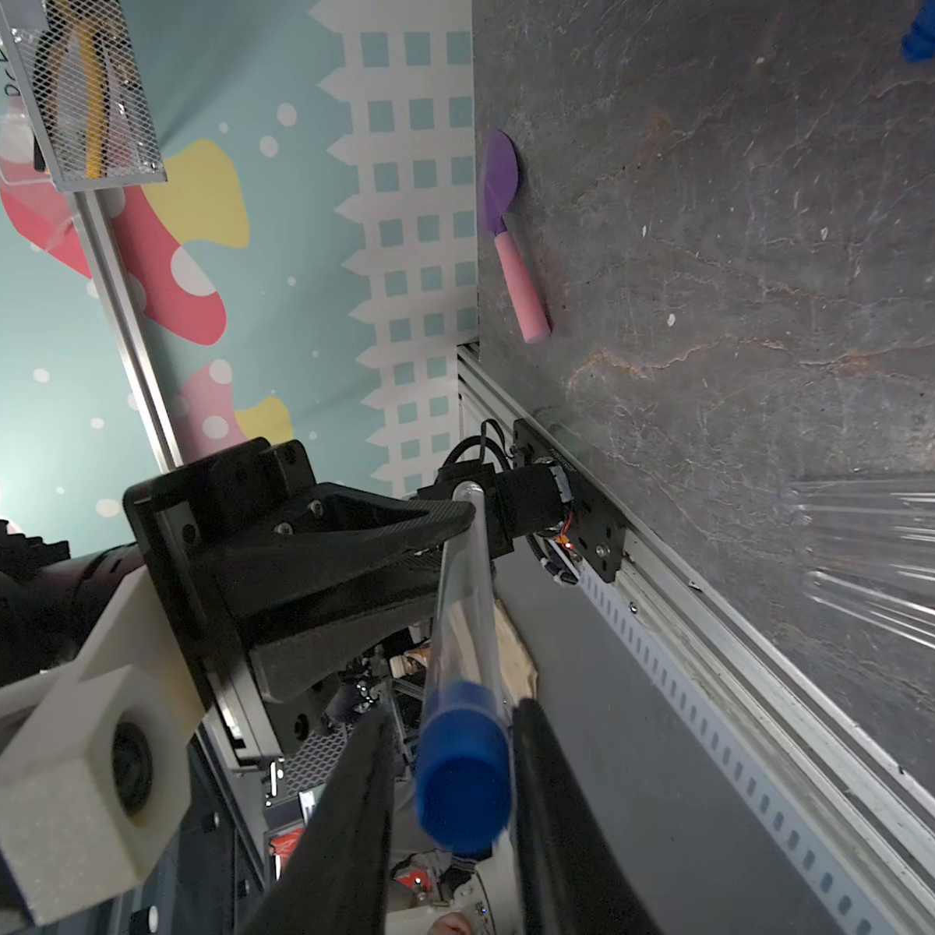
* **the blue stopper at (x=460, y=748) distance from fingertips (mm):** 23
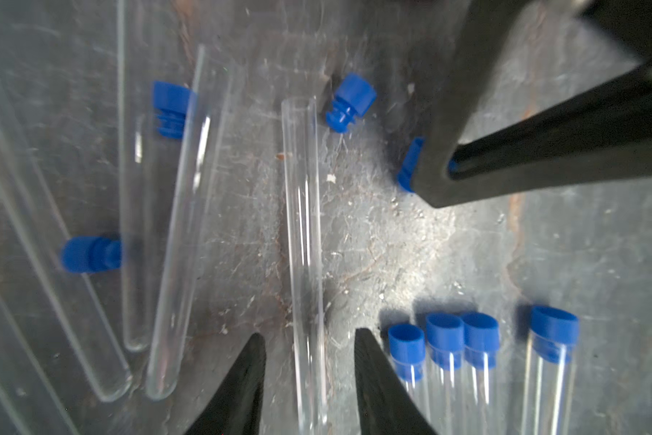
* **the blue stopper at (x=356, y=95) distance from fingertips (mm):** 98
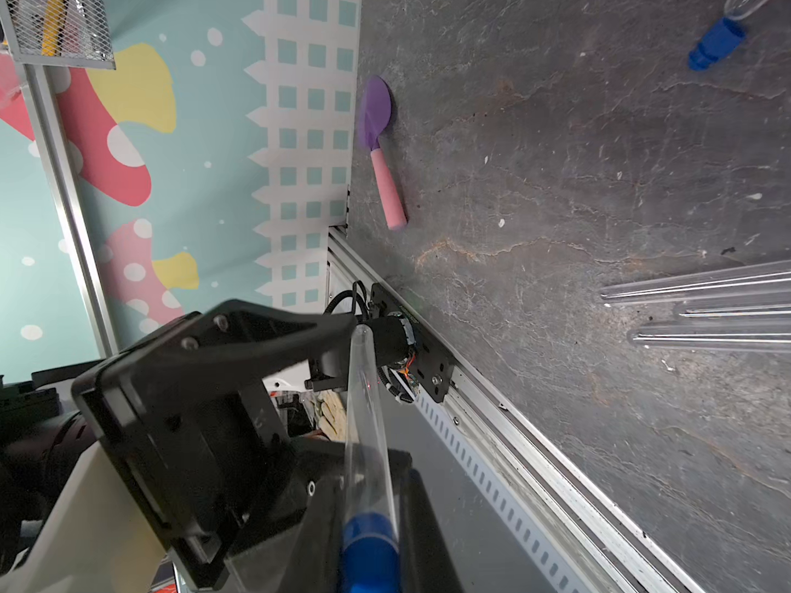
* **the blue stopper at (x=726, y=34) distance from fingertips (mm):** 270
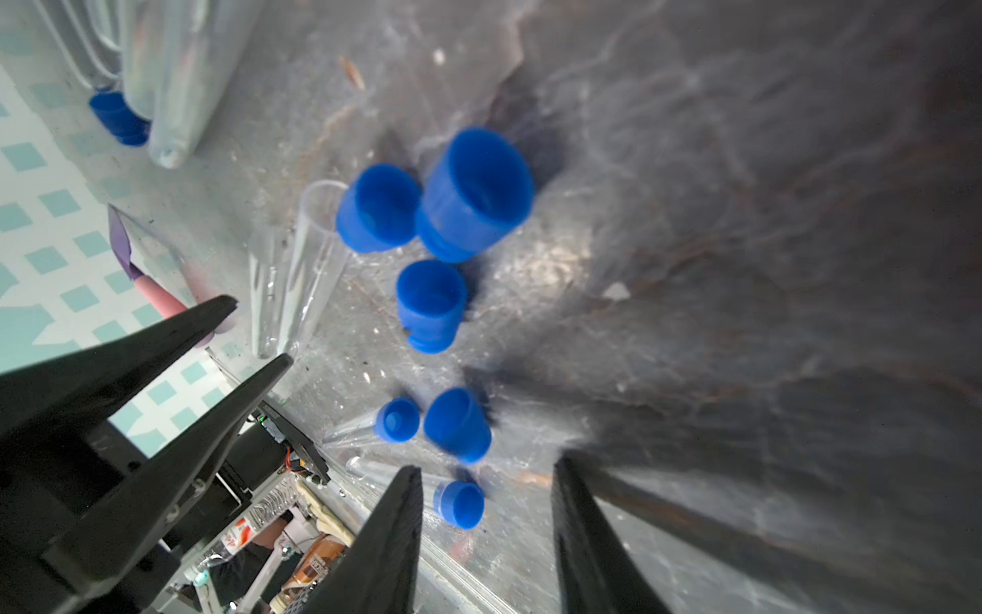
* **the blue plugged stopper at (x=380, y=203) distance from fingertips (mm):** 76
